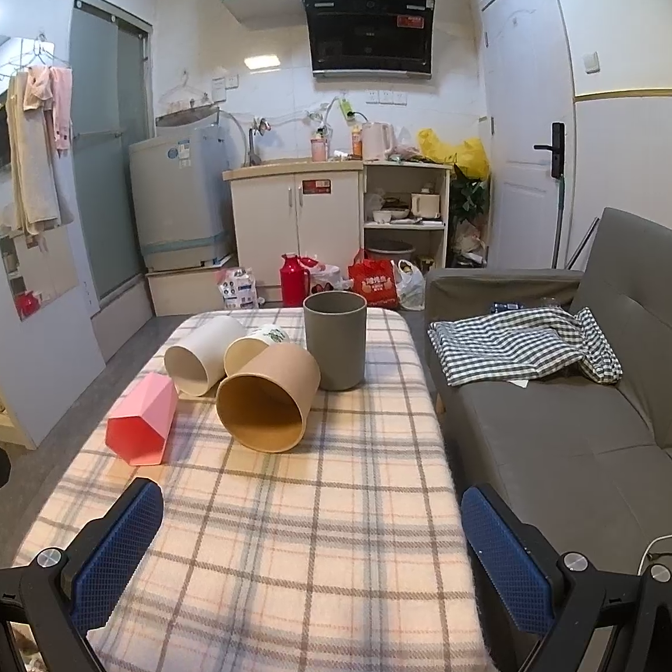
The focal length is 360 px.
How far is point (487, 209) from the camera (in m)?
1.811
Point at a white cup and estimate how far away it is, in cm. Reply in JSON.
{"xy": [244, 349], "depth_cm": 40.9}
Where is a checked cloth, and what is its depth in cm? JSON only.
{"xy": [529, 343], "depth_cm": 80.3}
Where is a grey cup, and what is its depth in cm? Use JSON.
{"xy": [335, 317], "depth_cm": 37.2}
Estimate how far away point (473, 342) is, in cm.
87.4
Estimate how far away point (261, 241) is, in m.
1.871
